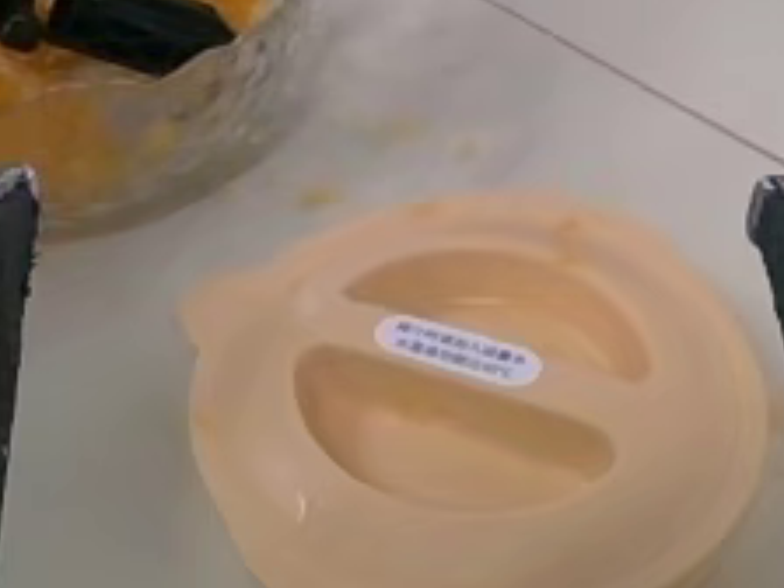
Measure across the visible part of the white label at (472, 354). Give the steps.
Physical span ≈ 3.7 cm
Edge pixels: (380, 328), (538, 374)
Span in pixels = √((538 - 380)² + (374 - 328)²) = 165 px
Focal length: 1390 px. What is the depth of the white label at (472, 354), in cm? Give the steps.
Depth = focal length · physical span / span in pixels = 1390 · 3.7 / 165 = 31.2 cm
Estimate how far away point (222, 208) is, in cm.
40.8
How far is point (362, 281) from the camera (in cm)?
34.0
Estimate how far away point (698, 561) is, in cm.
28.0
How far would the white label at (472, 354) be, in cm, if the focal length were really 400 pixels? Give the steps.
Depth = focal length · physical span / span in pixels = 400 · 3.7 / 165 = 9.0 cm
